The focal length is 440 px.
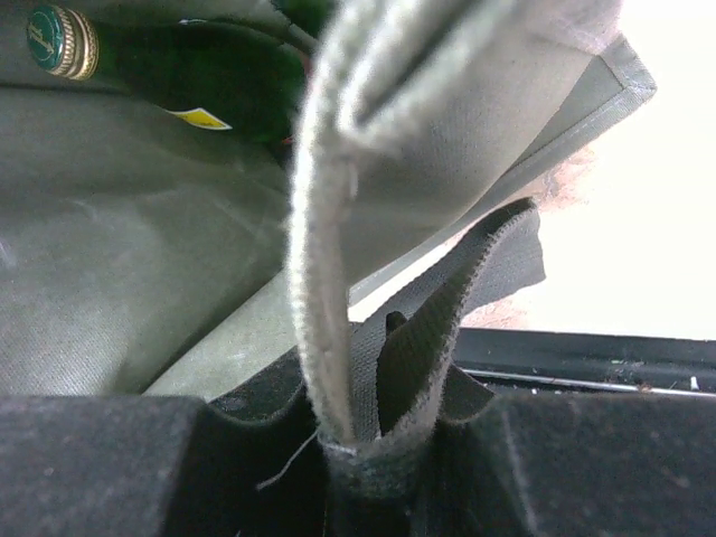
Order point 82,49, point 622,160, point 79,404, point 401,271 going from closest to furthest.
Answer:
point 79,404 < point 82,49 < point 622,160 < point 401,271

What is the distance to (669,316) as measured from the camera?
10.01 inches

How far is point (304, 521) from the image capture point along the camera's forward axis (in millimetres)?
78

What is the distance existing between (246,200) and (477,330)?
7.04 inches

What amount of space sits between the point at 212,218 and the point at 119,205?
4.5cm

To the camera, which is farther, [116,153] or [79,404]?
[116,153]

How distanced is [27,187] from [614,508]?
0.22 meters

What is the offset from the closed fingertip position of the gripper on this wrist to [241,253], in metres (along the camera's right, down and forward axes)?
(-0.066, -0.027, 0.087)

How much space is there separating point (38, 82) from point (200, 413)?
22.5 centimetres

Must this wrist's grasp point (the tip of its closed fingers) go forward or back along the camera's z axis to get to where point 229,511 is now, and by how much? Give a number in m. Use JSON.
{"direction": "back", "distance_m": 0.106}

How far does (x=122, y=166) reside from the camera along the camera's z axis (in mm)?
210

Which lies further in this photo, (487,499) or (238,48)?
(238,48)

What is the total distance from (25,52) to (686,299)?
0.35 meters

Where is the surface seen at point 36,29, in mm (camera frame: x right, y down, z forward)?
(-137, -102, 181)

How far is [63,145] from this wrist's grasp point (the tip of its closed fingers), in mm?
158

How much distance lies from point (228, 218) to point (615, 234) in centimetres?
22.5

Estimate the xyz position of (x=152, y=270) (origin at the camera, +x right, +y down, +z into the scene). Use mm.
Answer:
(-98, -2, 201)

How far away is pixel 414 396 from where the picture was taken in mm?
79

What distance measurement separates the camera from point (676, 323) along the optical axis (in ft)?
0.83

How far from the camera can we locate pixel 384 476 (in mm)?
66

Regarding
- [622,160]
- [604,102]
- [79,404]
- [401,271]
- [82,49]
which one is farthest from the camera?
[401,271]

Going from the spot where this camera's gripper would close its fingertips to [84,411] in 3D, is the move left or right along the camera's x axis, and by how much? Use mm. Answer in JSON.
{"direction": "left", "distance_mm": 21}

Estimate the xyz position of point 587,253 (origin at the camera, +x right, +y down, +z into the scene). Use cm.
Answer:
(13.7, -1.3, 26.8)

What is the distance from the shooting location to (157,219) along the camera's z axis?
211 millimetres

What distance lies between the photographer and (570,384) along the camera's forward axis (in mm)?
287

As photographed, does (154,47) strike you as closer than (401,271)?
Yes

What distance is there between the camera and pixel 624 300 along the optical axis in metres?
0.26
